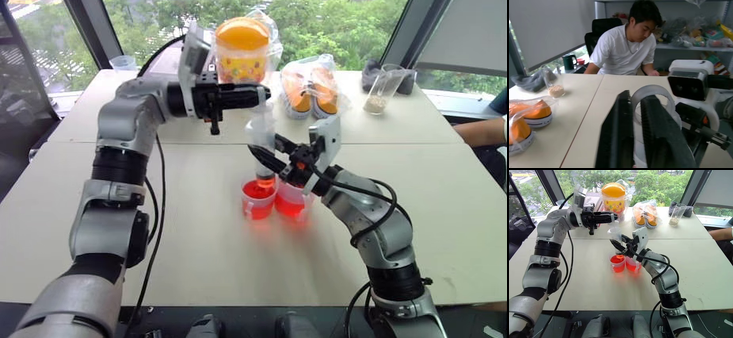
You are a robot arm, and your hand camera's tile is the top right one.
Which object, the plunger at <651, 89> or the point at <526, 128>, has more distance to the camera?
point at <526, 128>

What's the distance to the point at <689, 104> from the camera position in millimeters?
187

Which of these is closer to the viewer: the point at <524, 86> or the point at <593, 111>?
point at <593, 111>

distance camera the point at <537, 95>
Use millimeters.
549

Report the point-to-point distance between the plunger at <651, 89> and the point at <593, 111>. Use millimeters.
399

